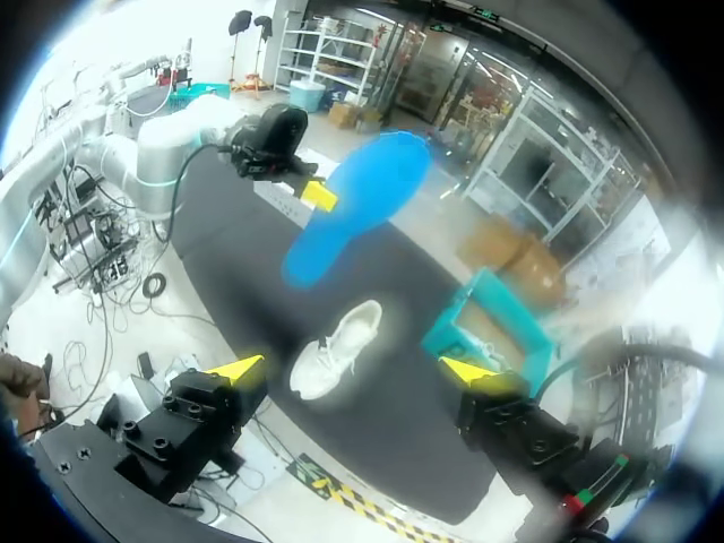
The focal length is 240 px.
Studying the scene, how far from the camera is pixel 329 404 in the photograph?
1.662ft

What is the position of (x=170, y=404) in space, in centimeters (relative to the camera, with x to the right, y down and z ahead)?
(-6.2, 4.4, 5.3)

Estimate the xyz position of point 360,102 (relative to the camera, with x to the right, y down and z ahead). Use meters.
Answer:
(0.082, -2.547, 2.879)

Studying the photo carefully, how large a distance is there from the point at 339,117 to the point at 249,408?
3.66 meters

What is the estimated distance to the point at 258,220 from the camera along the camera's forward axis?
2.478 feet

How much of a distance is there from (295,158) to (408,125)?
4.78 metres

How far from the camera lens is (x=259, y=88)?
3.59 meters

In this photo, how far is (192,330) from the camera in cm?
114.6

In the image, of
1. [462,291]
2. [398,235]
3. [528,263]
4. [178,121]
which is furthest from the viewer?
[528,263]

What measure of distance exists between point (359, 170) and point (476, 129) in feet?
14.22

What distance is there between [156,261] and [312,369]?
1.59m

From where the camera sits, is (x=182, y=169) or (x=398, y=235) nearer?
(x=182, y=169)

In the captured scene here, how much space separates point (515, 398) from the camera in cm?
5.8

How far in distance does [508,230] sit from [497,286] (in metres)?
1.54

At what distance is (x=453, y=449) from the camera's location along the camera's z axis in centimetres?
49.1

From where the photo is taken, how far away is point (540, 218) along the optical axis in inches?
82.42

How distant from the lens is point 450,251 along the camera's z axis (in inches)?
84.17

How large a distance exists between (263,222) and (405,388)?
678 millimetres

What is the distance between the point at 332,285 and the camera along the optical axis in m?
0.69

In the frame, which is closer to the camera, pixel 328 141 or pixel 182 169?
pixel 182 169

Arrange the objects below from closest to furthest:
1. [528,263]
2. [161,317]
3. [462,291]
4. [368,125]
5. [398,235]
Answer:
1. [462,291]
2. [398,235]
3. [161,317]
4. [528,263]
5. [368,125]

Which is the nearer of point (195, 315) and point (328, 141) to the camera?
point (195, 315)

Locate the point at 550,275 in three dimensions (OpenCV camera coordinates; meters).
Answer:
(1.821, 0.011, 1.676)
